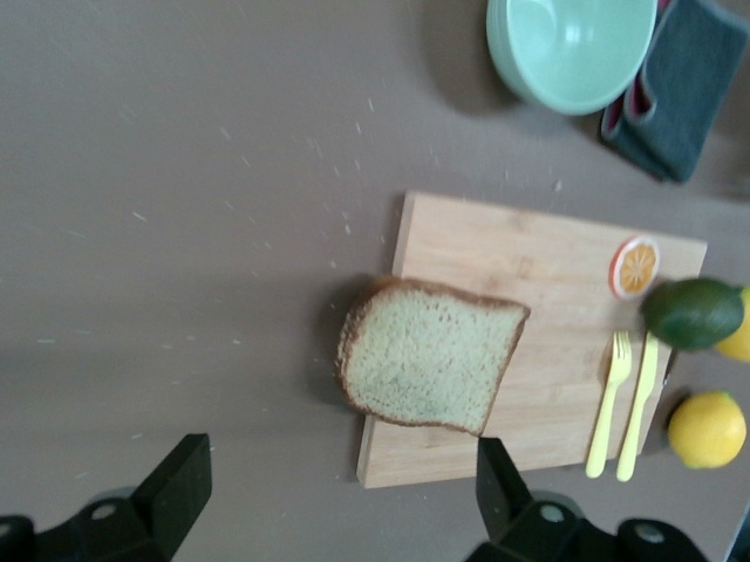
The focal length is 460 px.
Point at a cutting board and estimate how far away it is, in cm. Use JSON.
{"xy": [545, 262], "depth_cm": 37.5}
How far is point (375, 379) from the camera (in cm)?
32.7
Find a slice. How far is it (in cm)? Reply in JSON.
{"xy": [425, 348], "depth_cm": 33.7}
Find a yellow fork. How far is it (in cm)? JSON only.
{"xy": [618, 375], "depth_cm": 42.7}
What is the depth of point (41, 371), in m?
0.272
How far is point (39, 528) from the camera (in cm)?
29.5
